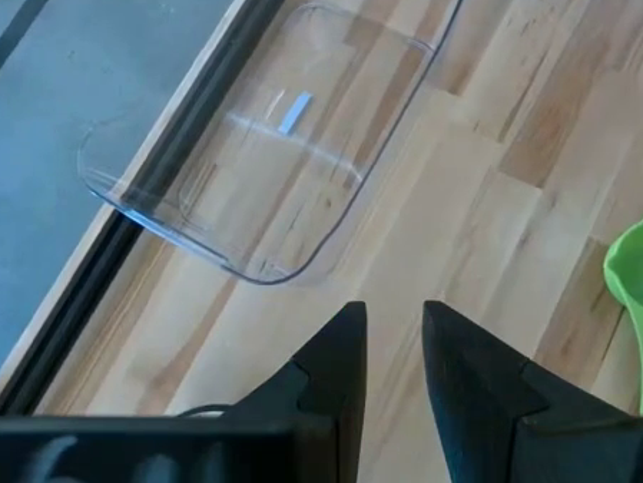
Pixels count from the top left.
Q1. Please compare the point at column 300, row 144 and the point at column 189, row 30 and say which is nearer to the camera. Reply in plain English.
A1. Of the point at column 300, row 144 and the point at column 189, row 30, nearest the camera position is the point at column 300, row 144.

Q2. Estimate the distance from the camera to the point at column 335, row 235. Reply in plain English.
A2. The point at column 335, row 235 lies at roughly 368 mm from the camera.

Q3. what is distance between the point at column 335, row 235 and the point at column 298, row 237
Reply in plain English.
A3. As the crow flies, the point at column 335, row 235 to the point at column 298, row 237 is 30 mm.

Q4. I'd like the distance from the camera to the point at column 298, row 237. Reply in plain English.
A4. The point at column 298, row 237 is at a depth of 374 mm.

